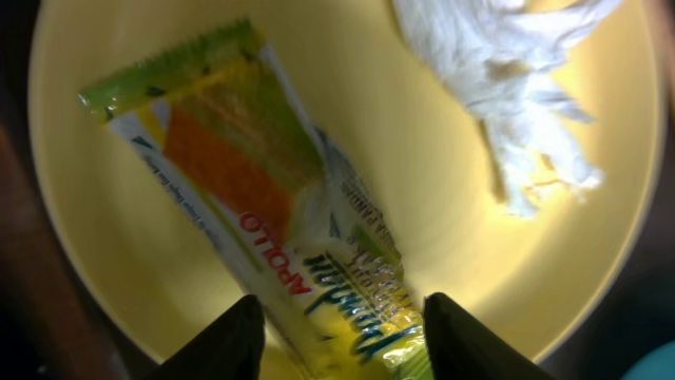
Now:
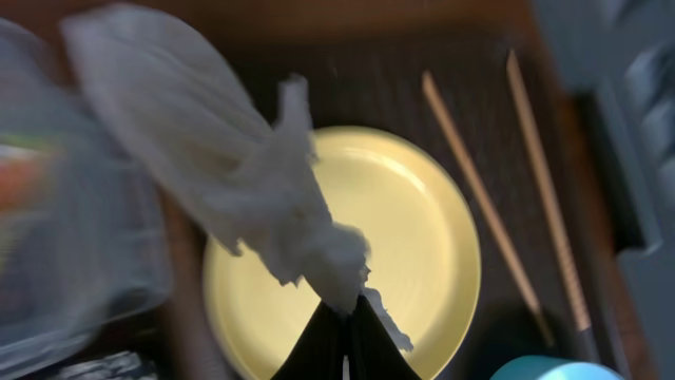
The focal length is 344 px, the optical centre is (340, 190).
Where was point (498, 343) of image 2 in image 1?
[655, 308]
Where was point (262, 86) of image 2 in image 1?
out of view
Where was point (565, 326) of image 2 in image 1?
out of view
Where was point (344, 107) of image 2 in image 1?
out of view
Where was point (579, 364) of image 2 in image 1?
out of view
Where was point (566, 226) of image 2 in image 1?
out of view
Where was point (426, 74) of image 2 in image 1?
out of view
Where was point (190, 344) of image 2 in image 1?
[52, 314]
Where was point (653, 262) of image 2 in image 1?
out of view
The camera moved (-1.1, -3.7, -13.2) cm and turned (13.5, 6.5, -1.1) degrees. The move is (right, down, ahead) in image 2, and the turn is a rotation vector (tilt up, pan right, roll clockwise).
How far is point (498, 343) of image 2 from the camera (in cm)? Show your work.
Match in image 1: (655, 308)
Lens distortion: small
Corrected for the turn = (655, 308) rotated by (-13.5, -6.5, 1.1) degrees = (617, 397)
Shift in x = 617 - 498 = 119 px
Pixels from centre = 617 - 340 = 277 px
Depth = (focal length * move right - pixels from centre * move ahead) / shift = (344 * (-1.1) - 277 * (-13.2)) / 119 = (-378.4 - (-3656.4)) / 119 = 3278 / 119 = 27.5 cm
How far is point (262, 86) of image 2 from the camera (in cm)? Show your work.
Match in image 1: out of view, so can't triangulate
Depth ~ 24.8 cm
